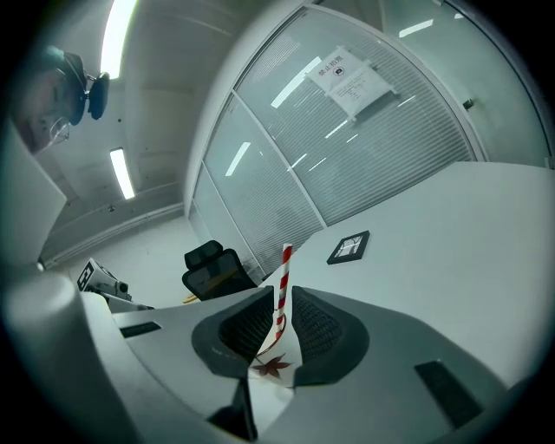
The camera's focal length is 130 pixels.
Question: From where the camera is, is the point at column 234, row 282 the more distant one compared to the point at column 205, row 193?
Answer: no

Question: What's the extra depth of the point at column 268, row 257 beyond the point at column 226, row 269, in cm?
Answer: 43.9

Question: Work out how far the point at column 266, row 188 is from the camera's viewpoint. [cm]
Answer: 117.7

